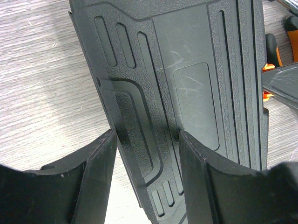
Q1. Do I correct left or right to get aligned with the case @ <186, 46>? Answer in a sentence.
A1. Measured against the claw, the case @ <186, 46> lies right.

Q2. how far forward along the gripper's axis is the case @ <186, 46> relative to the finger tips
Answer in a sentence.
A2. The axial distance from the jaws to the case @ <186, 46> is 0.037m.

